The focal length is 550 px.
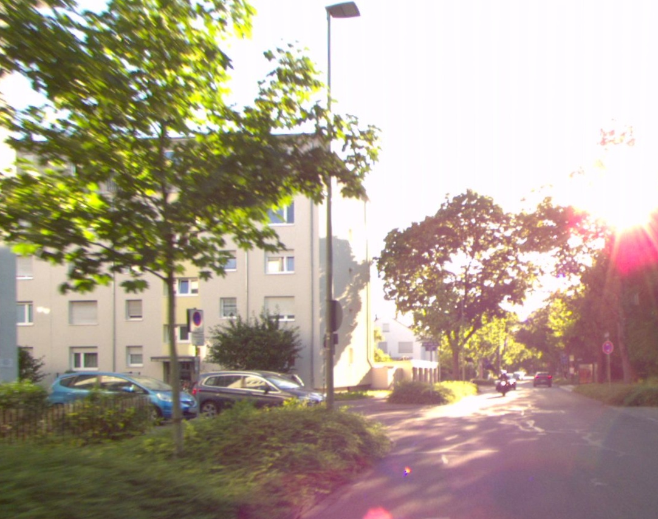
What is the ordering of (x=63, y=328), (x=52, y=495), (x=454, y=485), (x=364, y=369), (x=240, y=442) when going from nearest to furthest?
(x=52, y=495), (x=454, y=485), (x=240, y=442), (x=63, y=328), (x=364, y=369)

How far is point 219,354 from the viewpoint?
29.2m

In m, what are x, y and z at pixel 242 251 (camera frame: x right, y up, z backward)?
(-0.91, 0.05, -7.15)

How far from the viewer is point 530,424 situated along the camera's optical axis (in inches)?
600

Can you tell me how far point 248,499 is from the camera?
6.02 meters

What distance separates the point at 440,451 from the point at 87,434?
665 cm

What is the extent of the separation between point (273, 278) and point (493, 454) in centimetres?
2492

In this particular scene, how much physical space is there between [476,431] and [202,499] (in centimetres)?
991

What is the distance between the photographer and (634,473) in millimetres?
7417

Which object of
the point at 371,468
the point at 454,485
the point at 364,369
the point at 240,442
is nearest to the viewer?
the point at 454,485

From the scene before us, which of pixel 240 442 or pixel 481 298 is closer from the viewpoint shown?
pixel 240 442

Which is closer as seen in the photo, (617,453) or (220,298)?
(617,453)

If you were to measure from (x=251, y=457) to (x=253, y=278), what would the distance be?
89.7ft

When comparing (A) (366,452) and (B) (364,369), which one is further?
(B) (364,369)

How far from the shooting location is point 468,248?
46246mm

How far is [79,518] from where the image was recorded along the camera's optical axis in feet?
13.3

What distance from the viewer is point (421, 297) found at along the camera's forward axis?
40.9 meters

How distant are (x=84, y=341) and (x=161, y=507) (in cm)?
3470

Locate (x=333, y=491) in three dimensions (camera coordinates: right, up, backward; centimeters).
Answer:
(5, -309, -730)

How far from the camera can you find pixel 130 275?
6.85 metres

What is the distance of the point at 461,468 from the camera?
867cm

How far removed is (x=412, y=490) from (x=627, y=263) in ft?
67.4

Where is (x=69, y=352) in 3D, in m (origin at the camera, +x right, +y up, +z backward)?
(-14.45, -5.82, -37.43)
